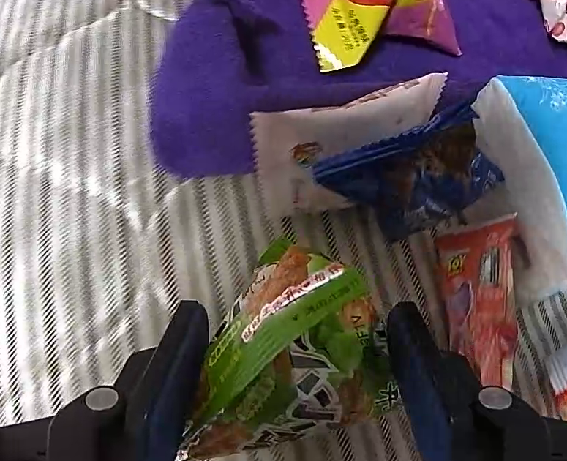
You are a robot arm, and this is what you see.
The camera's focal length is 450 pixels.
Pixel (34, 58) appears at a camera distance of 7 inches.
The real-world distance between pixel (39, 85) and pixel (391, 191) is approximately 6 inches.
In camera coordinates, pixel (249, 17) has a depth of 7 inches.
